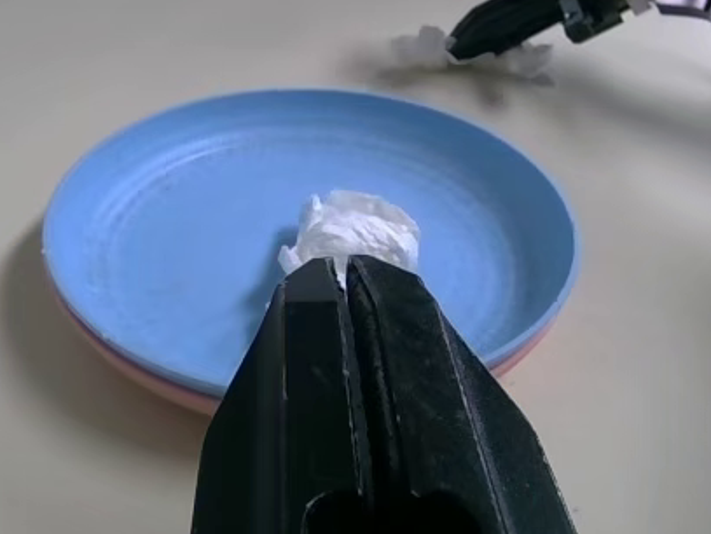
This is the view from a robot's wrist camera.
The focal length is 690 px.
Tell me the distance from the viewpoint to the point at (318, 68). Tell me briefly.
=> 0.442 meters from the camera.
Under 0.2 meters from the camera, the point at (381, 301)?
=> Yes.
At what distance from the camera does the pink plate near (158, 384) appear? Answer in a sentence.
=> That's 0.205 meters.
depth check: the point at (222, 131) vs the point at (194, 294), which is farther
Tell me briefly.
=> The point at (222, 131).
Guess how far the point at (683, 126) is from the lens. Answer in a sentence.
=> The camera is 0.416 meters from the point at (683, 126).
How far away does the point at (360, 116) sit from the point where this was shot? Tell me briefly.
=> Close to 0.337 meters.
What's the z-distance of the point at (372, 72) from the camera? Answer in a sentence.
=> It's roughly 0.440 meters from the lens.
